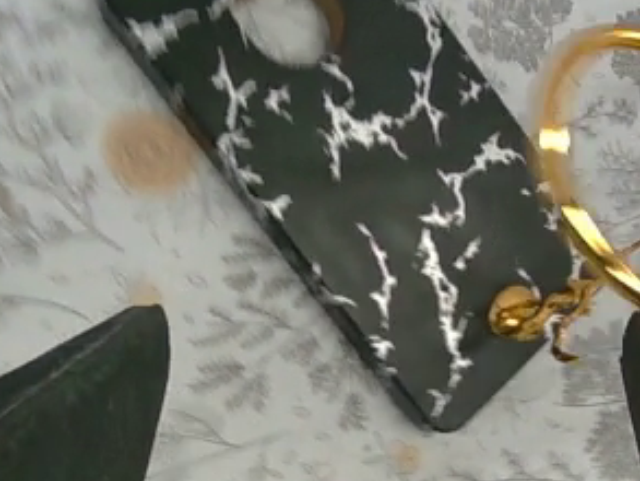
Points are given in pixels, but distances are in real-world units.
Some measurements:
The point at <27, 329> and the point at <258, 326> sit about 10 cm from each other.
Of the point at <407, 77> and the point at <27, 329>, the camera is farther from the point at <407, 77>.
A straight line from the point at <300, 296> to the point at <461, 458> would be 11 cm long.
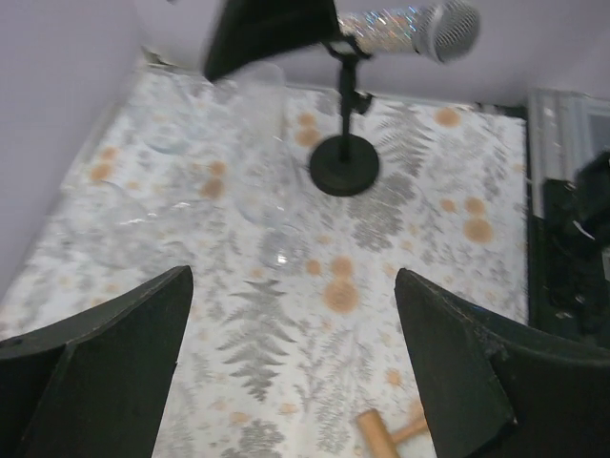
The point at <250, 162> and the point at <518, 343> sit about 57 cm from each other.
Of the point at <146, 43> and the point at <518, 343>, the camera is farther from the point at <146, 43>.
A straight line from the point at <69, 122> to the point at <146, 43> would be 26 cm long.
